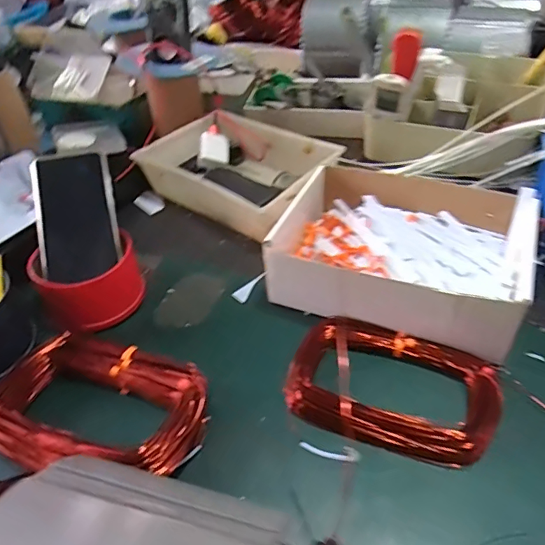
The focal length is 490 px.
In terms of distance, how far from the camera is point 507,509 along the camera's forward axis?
1.169 ft

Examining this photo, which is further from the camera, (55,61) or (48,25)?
(48,25)

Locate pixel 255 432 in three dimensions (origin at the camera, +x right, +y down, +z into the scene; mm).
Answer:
(-14, 137, 418)

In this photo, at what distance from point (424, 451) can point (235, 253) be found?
314 mm

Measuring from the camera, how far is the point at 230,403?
0.44 metres

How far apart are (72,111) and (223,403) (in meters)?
0.61

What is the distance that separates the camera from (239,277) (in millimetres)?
565

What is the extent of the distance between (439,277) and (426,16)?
0.52 m

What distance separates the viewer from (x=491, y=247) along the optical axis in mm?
521

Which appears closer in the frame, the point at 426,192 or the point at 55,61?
the point at 426,192

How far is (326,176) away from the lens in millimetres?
589

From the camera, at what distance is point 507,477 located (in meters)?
0.37

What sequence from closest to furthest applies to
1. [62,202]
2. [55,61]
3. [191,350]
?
1. [191,350]
2. [62,202]
3. [55,61]

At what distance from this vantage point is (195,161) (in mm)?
743

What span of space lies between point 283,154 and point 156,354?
1.252ft

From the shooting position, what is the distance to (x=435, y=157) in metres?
0.67

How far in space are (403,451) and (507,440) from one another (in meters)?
0.08

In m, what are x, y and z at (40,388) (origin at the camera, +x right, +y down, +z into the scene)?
(-0.215, 0.107, 0.452)

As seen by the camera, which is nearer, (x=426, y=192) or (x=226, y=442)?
(x=226, y=442)

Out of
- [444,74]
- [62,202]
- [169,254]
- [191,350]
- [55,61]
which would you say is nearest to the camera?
[191,350]

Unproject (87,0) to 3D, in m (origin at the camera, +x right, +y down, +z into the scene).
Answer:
(-0.483, -0.709, 1.277)

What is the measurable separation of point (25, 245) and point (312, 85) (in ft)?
1.78

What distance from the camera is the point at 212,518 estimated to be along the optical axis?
0.18 metres
